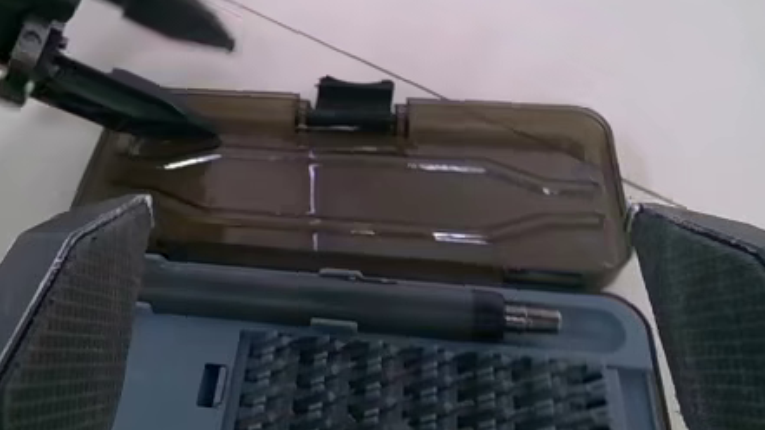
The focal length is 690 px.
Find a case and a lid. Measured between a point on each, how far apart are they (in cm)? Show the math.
Case: pixel (323, 351), depth ≈ 22.0 cm
Lid: pixel (462, 191), depth ≈ 27.5 cm
Gap across the image ≈ 7.8 cm
Depth gap = 27.5 − 22.0 = 5.5 cm
Total distance = √(gap across the image² + depth gap²) = √(7.8² + 5.5²) = 9.5 cm
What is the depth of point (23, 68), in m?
0.250
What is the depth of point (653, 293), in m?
0.098
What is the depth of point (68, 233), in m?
0.079
